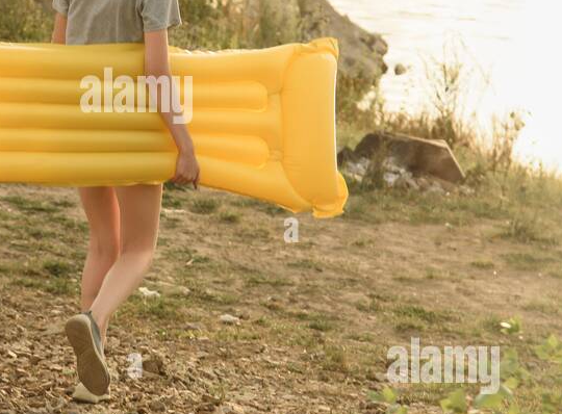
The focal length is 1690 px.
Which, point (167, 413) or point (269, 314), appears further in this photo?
point (269, 314)

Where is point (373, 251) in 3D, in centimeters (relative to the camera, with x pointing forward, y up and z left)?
(896, -23, -48)

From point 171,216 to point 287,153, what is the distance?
128 inches

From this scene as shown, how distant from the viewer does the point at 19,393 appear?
585cm

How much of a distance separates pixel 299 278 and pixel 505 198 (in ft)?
7.70

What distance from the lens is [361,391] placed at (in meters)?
6.68

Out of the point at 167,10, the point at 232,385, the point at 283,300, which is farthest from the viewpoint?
the point at 283,300

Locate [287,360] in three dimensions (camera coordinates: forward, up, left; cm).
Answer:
(694, -63, -3)

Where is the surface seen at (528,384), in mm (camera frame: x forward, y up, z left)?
(6870, -706, -981)

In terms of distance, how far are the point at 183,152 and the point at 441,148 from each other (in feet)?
16.6

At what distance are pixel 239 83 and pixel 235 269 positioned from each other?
2.43 meters

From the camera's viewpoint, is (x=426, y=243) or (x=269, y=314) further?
(x=426, y=243)

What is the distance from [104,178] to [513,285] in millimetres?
3578

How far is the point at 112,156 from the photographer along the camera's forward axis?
18.4ft

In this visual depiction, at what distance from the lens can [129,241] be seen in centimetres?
574

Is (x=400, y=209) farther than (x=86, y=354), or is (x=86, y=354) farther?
(x=400, y=209)

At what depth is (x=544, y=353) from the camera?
497 centimetres

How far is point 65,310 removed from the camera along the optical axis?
706 centimetres

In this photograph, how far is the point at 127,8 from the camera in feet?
18.0

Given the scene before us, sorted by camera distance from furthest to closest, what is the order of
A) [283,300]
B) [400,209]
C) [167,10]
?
[400,209], [283,300], [167,10]

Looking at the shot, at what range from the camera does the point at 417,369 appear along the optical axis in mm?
7005

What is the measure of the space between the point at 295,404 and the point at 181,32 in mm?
6263

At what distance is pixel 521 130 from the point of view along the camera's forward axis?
43.2 feet
